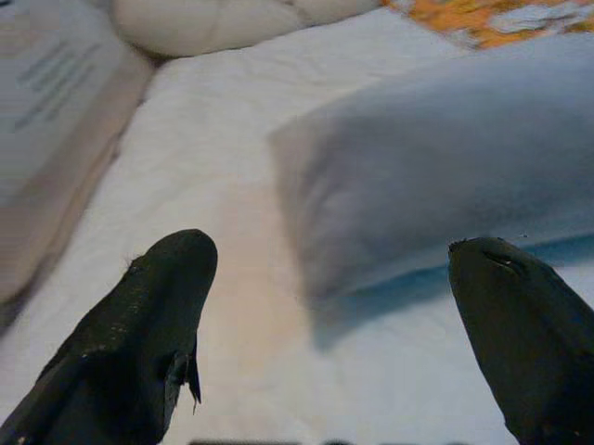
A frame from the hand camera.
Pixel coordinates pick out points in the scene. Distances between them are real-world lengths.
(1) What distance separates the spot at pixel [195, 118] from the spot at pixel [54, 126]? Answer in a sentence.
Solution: Measured in 3D, the distance from the spot at pixel [195, 118] to the spot at pixel [54, 126] is 247 millimeters.
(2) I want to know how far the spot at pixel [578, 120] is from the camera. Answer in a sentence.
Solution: In camera coordinates, the spot at pixel [578, 120] has a depth of 275 millimeters.
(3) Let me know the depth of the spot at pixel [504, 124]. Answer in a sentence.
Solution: Measured from the camera, the spot at pixel [504, 124] is 279 millimeters away.
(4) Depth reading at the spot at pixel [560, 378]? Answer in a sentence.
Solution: From the viewpoint of this photo, the spot at pixel [560, 378] is 62 millimeters away.
